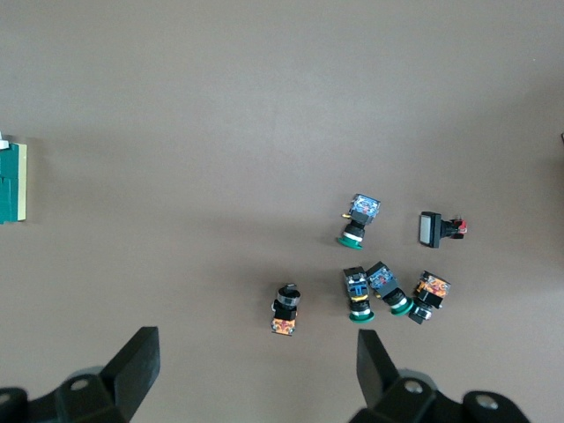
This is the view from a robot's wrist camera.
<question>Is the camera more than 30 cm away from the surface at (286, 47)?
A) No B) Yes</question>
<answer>B</answer>
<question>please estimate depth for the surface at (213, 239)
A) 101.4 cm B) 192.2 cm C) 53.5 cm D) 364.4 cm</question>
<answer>C</answer>
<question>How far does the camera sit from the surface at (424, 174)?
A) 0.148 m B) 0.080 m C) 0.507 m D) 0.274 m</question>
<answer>C</answer>
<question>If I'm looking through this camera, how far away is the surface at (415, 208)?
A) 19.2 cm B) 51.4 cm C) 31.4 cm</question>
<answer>B</answer>
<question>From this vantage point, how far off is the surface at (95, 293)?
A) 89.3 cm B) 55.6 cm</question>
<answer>B</answer>
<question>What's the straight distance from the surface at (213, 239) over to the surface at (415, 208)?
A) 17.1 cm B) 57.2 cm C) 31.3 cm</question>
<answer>C</answer>
